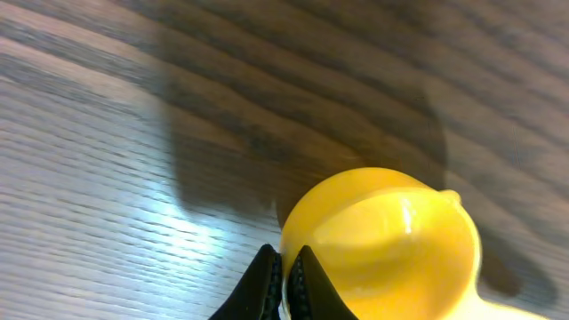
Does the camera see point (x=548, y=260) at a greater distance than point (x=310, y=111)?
yes
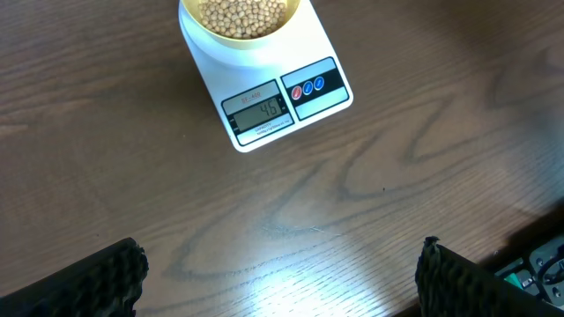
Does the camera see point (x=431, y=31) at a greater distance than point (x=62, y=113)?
yes
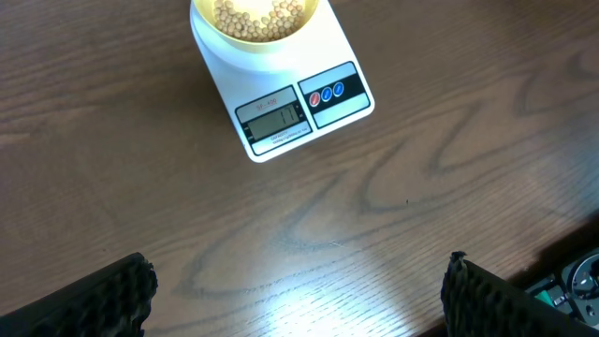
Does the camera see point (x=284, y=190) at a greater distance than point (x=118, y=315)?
yes
